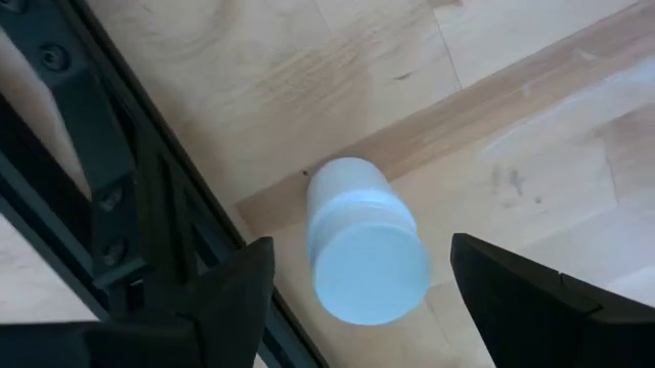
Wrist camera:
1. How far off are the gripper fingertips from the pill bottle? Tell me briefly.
Looks like 0.8 centimetres.
